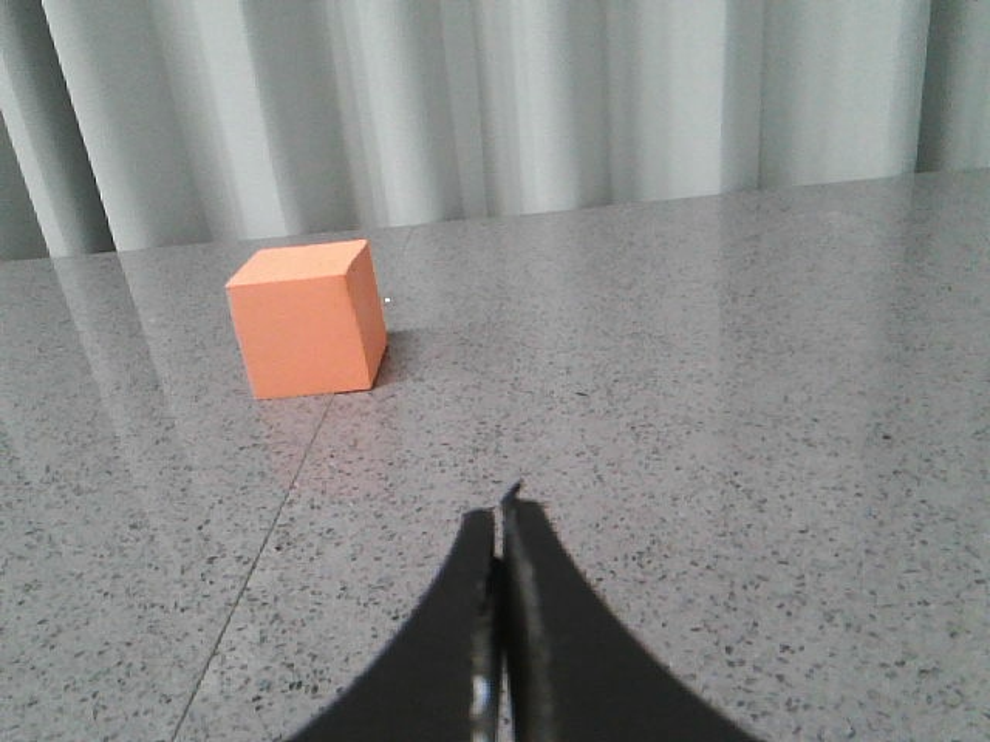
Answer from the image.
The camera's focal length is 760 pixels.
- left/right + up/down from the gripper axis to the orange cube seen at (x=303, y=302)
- left by 3.7 inches / down by 1.4 inches
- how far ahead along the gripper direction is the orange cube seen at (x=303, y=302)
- 10.0 inches
